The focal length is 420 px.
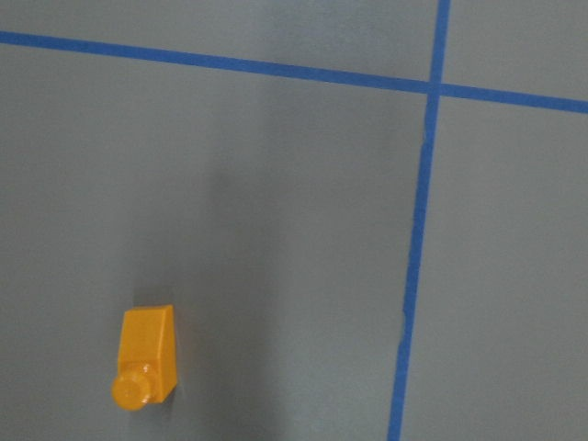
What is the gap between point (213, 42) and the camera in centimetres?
34.4

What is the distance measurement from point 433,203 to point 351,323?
0.117m

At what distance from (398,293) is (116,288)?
0.226 m

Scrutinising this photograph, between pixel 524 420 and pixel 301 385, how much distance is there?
0.591ft

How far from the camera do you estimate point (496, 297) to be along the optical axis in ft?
1.118

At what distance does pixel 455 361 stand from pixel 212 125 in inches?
10.70

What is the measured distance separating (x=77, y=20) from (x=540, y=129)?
38.6 centimetres

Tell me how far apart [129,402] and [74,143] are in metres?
0.204

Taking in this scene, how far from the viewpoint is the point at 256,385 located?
339 mm

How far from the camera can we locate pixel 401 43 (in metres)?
0.345

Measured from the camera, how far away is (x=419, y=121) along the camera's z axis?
343mm

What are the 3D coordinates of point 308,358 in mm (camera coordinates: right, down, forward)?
(10, 112, 339)

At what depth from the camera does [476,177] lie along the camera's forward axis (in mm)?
343

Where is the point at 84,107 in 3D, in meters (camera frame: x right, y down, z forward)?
(-0.171, -0.091, 0.343)

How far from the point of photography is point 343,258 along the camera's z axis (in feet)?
1.119

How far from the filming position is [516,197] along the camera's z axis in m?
0.342

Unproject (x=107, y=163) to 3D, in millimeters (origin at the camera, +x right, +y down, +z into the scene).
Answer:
(-152, -45, 343)

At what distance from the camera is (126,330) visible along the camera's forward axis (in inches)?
12.26
